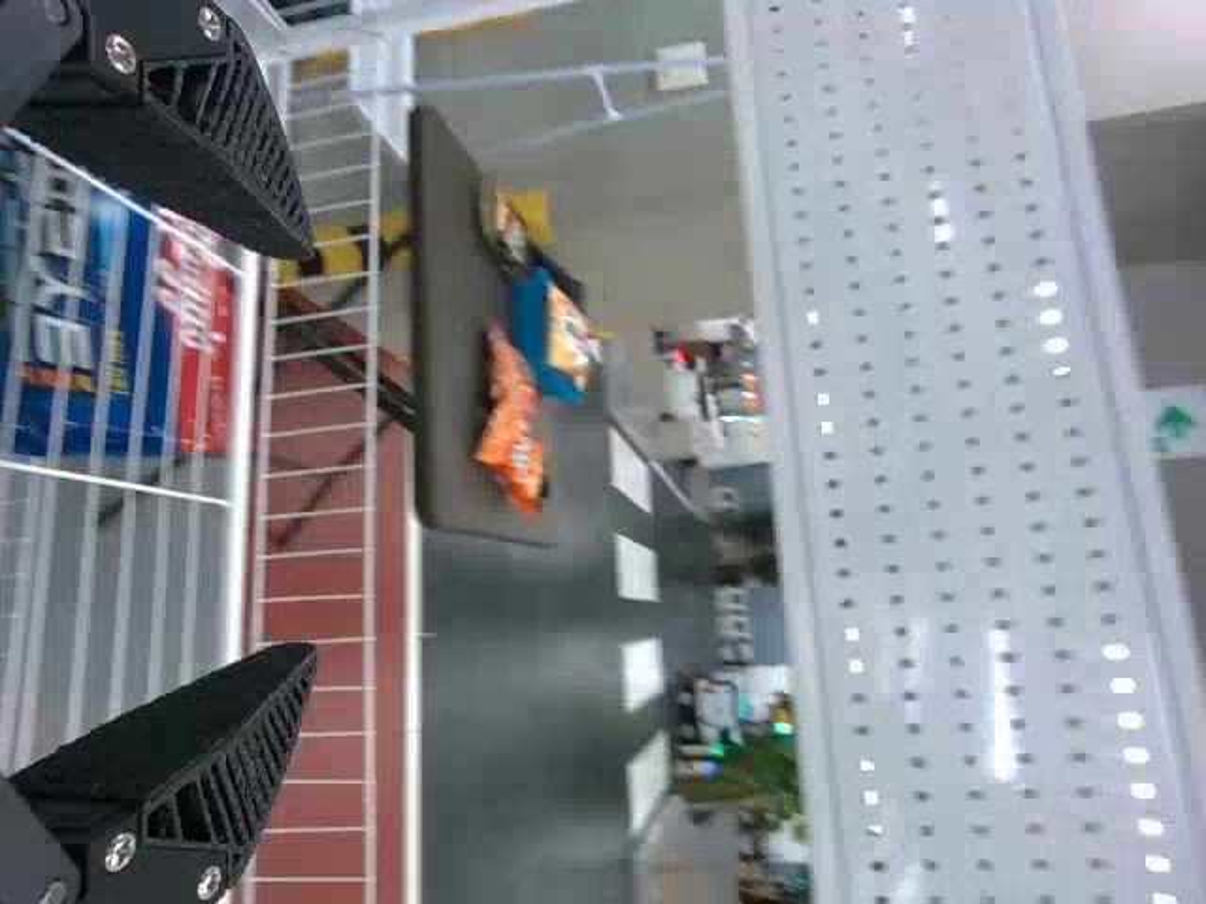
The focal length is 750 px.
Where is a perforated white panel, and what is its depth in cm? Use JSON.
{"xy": [961, 452], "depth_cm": 39.3}
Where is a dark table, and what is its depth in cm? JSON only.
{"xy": [453, 341], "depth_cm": 131.3}
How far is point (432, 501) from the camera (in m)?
1.183
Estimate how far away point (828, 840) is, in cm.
36.8
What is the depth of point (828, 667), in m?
0.384
